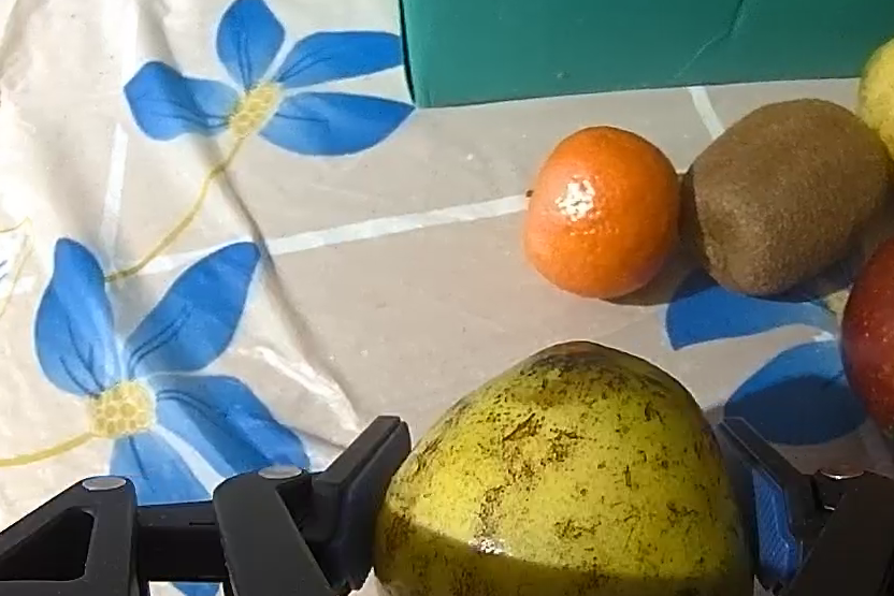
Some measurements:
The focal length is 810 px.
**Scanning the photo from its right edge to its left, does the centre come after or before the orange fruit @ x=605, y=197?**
after

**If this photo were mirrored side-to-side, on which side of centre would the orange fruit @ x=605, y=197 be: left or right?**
left

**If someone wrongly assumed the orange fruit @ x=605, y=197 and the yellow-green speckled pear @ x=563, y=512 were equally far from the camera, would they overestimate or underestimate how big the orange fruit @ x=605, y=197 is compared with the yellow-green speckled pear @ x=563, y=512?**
underestimate

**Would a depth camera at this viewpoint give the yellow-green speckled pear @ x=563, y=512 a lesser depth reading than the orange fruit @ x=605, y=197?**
yes

